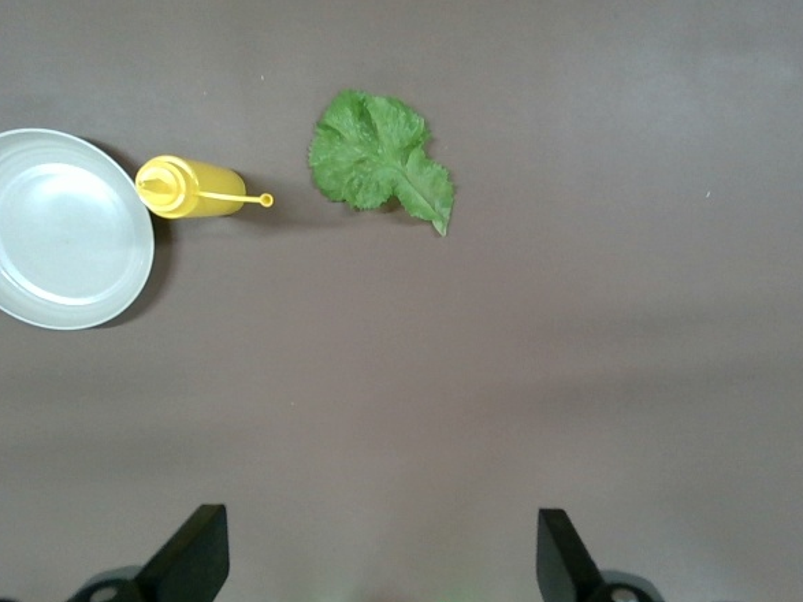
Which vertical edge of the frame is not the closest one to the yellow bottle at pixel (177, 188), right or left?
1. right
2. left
1. right

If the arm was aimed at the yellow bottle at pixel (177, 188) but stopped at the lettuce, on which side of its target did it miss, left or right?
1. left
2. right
2. right

